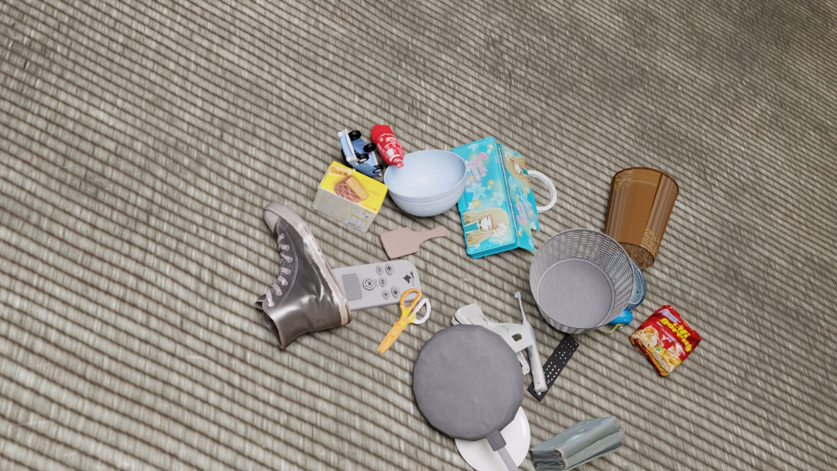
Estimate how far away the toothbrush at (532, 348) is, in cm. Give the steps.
Edge pixels: (518, 291), (542, 393)
Physical size across the view ≈ 18.4 cm
Apparent size = sqrt((542 - 518)^2 + (393 - 291)^2) = 105 px
Focal length ≈ 600 px
Distance from the camera = focal length * physical size / apparent size = 600 * 18.4 / 105 = 105.1 cm
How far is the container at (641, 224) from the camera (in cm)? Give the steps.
Edge pixels: (670, 176), (639, 267)
Physical size across the view ≈ 19.2 cm
Apparent size = sqrt((670 - 639)^2 + (267 - 176)^2) = 96 px
Distance from the camera = focal length * physical size / apparent size = 600 * 19.2 / 96 = 120.0 cm
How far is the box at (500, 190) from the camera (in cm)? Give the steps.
Edge pixels: (484, 138), (505, 251)
Physical size across the view ≈ 21.7 cm
Apparent size = sqrt((505 - 484)^2 + (251 - 138)^2) = 115 px
Distance from the camera = focal length * physical size / apparent size = 600 * 21.7 / 115 = 113.2 cm
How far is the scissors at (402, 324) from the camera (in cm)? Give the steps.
Edge pixels: (413, 288), (383, 353)
Physical size across the view ≈ 11.9 cm
Apparent size = sqrt((413 - 383)^2 + (353 - 288)^2) = 72 px
Distance from the camera = focal length * physical size / apparent size = 600 * 11.9 / 72 = 99.2 cm
